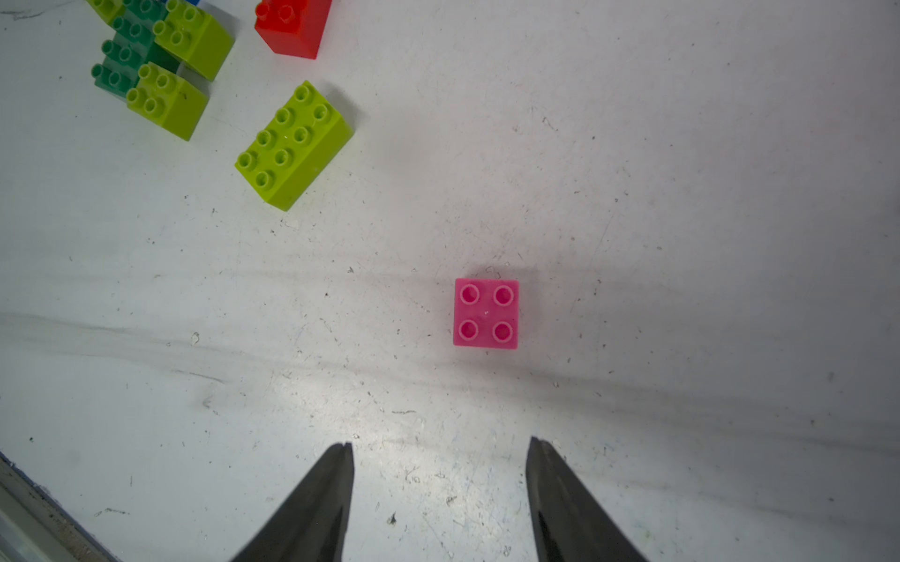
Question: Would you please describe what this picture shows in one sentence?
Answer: A pink toy brick sits by itself in front of two dark gripper fingers, with green, teal and red toy bricks towards the upper left.

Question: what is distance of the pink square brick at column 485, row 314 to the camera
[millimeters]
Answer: 157 mm

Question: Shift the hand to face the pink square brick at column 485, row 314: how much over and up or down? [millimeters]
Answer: Right by 23 mm and up by 4 mm

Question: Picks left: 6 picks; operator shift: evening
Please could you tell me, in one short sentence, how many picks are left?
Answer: There are 6 picks left.

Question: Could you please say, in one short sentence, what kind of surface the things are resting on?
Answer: They are resting on a flat, whitish surface with scuffs and specks.

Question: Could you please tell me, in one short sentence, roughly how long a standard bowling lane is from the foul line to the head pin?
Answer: It is about 18.3 metres, or 60 feet, long.

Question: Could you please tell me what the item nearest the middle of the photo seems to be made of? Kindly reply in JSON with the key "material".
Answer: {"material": "plastic"}

